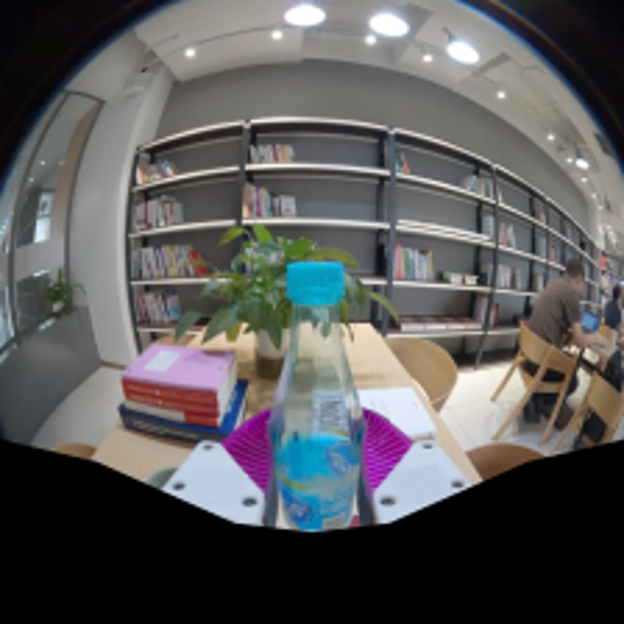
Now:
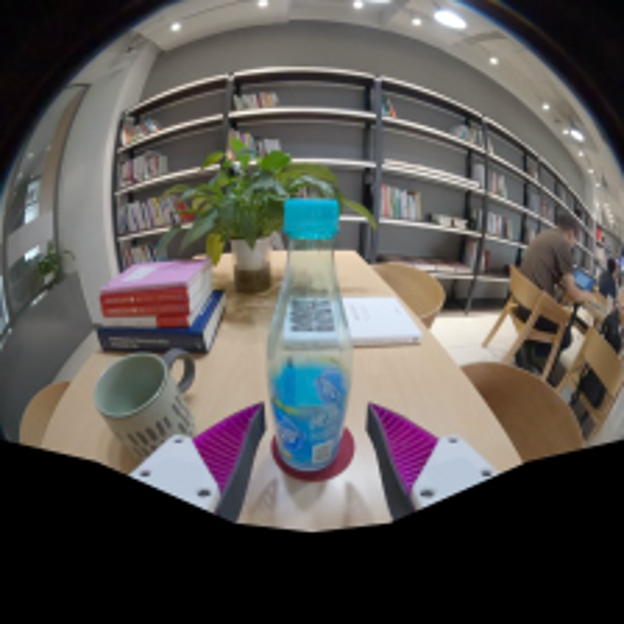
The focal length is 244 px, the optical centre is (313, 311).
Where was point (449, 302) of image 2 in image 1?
[460, 358]
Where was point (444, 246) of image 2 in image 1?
[455, 303]
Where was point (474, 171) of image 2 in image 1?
[484, 222]
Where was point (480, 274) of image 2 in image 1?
[490, 328]
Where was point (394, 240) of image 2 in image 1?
[405, 301]
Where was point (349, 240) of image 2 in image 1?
[362, 302]
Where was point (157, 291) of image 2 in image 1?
[185, 391]
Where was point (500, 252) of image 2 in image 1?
[508, 303]
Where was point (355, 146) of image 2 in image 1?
[369, 204]
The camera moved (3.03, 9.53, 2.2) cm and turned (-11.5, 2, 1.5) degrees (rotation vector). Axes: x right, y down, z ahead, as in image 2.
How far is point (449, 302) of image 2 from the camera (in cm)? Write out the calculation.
Match in image 1: (460, 358)
Lens distortion: too large to triangulate
Estimated depth ~ 220.6 cm
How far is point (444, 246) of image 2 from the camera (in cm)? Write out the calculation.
Match in image 1: (455, 303)
Lens distortion: too large to triangulate
Estimated depth ~ 204.5 cm
